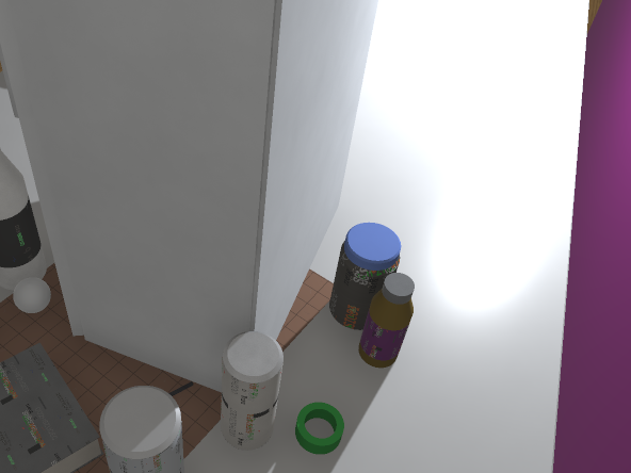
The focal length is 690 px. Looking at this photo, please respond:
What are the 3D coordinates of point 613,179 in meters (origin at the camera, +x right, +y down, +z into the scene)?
(0.500, -0.096, 1.202)

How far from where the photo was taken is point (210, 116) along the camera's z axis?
462mm

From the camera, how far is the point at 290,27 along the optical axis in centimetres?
42.4

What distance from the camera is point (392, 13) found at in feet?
4.251

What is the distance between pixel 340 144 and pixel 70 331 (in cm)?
36.3

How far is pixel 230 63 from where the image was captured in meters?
0.427

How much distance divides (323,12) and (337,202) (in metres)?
0.426

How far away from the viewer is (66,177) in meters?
0.557

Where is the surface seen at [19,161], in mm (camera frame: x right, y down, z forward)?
(-404, -103, 918)

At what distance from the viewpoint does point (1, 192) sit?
0.672 m

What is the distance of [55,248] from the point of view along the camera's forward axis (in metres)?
0.634

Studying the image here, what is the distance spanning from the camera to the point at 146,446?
539mm

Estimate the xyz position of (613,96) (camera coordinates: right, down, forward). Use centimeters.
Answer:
(57.9, -27.3, 139.1)

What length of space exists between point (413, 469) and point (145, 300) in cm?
30.9

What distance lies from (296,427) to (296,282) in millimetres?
169

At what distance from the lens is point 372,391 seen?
740mm
